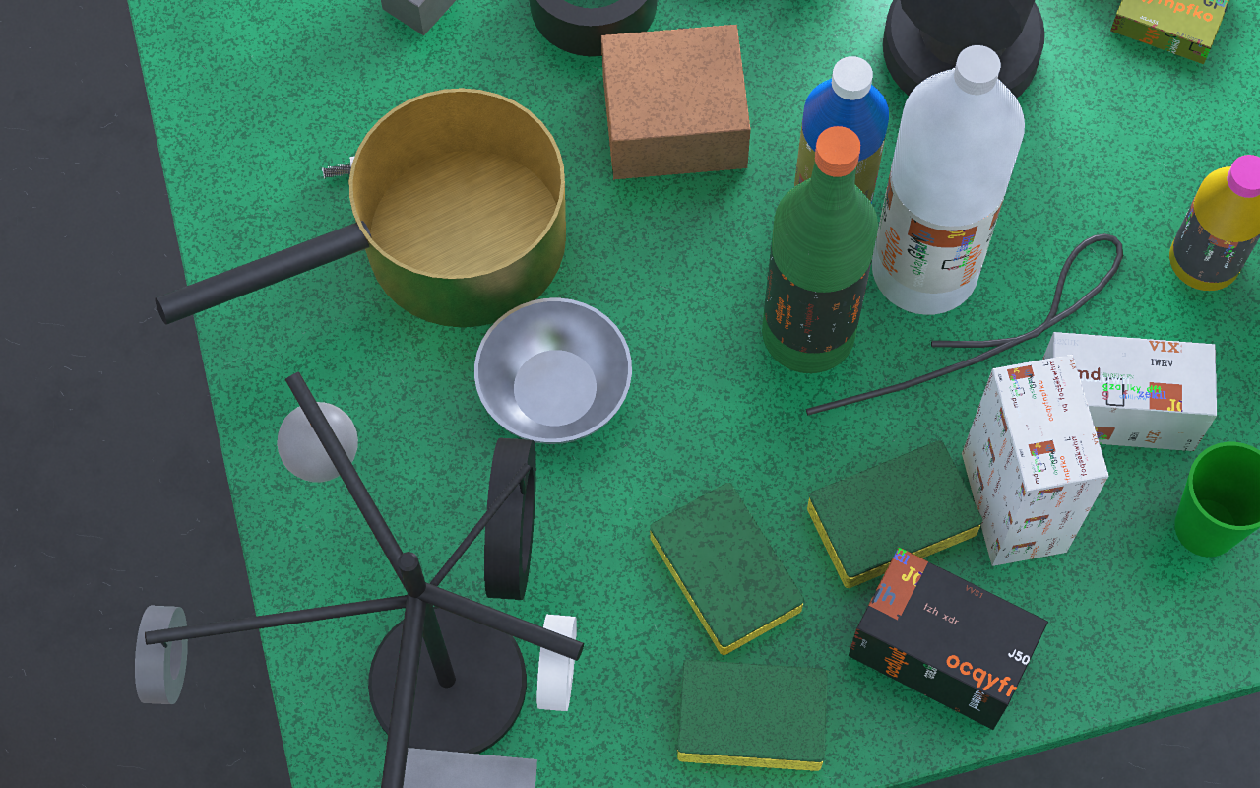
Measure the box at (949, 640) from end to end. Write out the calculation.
Real size ≈ 12.0 cm
Edge pixels: (871, 601), (1021, 676)
Size in the image = sqrt((1021 - 871)^2 + (676 - 601)^2) = 168 px
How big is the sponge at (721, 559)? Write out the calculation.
Real size ≈ 11.6 cm
Edge pixels: (687, 504), (765, 631)
Size in the image = sqrt((765 - 687)^2 + (631 - 504)^2) = 149 px
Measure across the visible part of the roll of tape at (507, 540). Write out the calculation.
Real size ≈ 11.0 cm
Edge pixels: (504, 597), (515, 439)
Size in the image = sqrt((515 - 504)^2 + (597 - 439)^2) = 158 px
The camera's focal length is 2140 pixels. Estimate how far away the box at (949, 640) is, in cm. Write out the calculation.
Distance = focal length * real size / size in the image = 2140 * 12.0 / 168 = 152.9 cm
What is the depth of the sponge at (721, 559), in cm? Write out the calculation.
Distance = focal length * real size / size in the image = 2140 * 11.6 / 149 = 166.6 cm
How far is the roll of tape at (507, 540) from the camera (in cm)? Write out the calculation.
Distance = focal length * real size / size in the image = 2140 * 11.0 / 158 = 149.0 cm
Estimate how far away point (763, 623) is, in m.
1.608
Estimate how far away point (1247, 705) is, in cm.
241.4
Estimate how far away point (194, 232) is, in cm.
177.3
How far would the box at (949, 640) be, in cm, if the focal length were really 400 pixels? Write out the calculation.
Distance = focal length * real size / size in the image = 400 * 12.0 / 168 = 28.6 cm
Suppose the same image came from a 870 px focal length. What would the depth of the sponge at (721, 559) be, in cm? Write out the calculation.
Distance = focal length * real size / size in the image = 870 * 11.6 / 149 = 67.7 cm
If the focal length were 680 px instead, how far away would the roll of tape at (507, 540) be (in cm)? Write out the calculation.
Distance = focal length * real size / size in the image = 680 * 11.0 / 158 = 47.3 cm
